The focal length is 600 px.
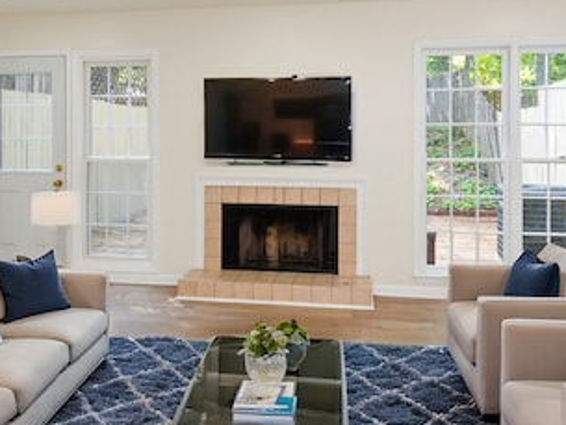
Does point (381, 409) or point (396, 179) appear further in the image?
point (396, 179)

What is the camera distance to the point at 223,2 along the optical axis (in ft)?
16.8

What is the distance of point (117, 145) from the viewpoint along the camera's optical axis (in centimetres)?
574

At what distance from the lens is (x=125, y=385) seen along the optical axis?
3.49 m

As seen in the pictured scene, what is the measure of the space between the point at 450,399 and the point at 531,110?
2.85m

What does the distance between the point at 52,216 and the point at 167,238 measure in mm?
1831

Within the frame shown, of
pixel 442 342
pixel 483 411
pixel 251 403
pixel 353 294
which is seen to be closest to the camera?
pixel 251 403

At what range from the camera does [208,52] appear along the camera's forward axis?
5.40 meters

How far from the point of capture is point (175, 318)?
187 inches

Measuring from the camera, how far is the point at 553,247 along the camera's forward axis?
3.61 m

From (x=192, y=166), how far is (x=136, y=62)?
3.75 feet

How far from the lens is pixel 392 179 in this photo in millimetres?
5276

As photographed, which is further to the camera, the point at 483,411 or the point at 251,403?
the point at 483,411

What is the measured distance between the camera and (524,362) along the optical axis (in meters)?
2.71

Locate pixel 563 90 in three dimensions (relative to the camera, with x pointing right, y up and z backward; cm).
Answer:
(239, 105, -505)

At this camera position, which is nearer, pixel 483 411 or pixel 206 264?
pixel 483 411

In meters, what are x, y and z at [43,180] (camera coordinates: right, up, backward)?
(-2.32, 0.32, -5.80)

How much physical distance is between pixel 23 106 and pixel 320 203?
3.06 m

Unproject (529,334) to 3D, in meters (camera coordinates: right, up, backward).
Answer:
(1.07, -0.52, -2.70)

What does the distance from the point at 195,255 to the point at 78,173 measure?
1389 mm

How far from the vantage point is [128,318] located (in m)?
4.73

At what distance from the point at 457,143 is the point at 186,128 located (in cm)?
245

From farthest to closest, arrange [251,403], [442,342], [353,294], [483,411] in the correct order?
[353,294], [442,342], [483,411], [251,403]
